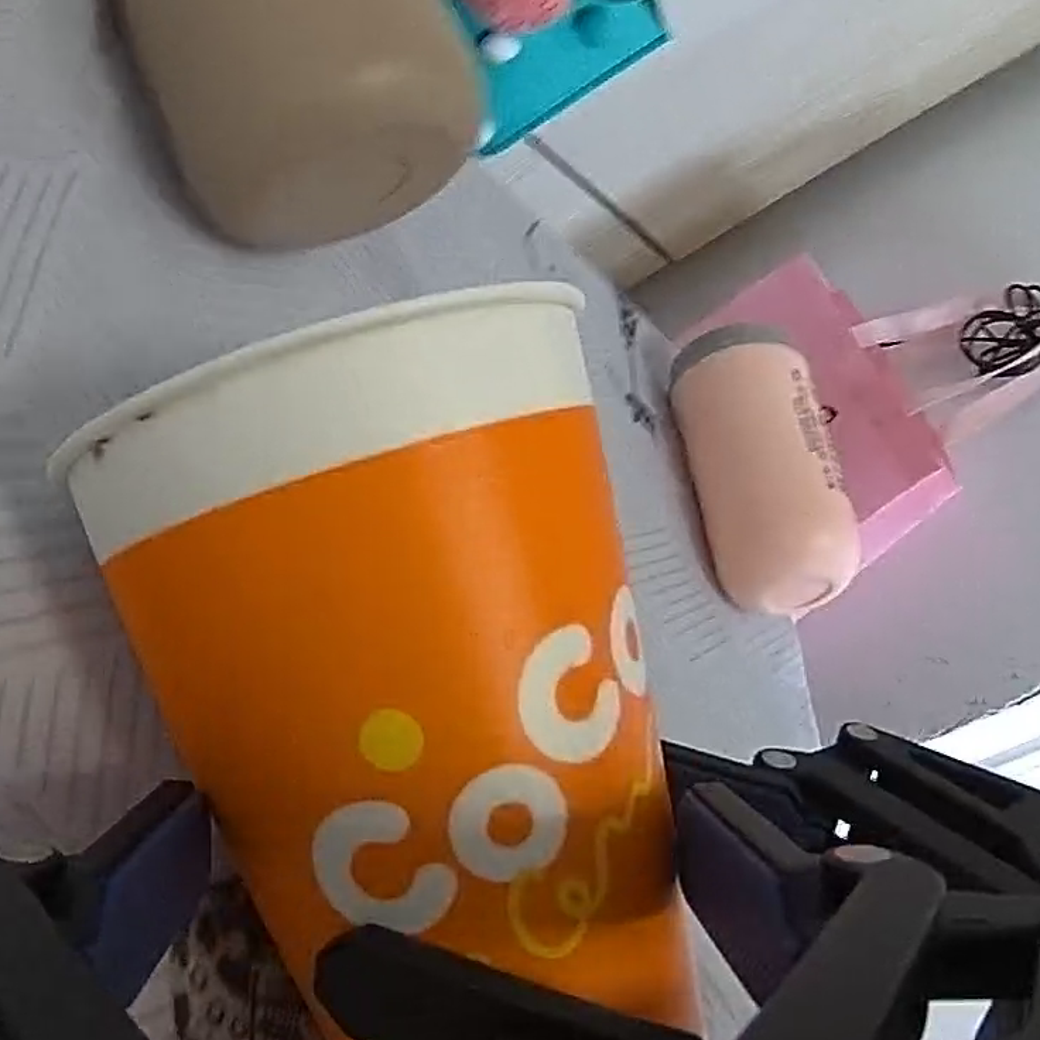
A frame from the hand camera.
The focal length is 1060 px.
open gripper how much for the orange paper cup seen at x=353, y=534? [centimetres] Round it. Number only.
Answer: 7
How far off is the orange paper cup seen at x=353, y=534 from whoever took this picture? [centimetres] Round it. Number only.
Answer: 12
Which has the larger distance to the camera, the pink bag seen at x=896, y=438 or the beige tumbler seen at x=307, y=62?
Answer: pink bag
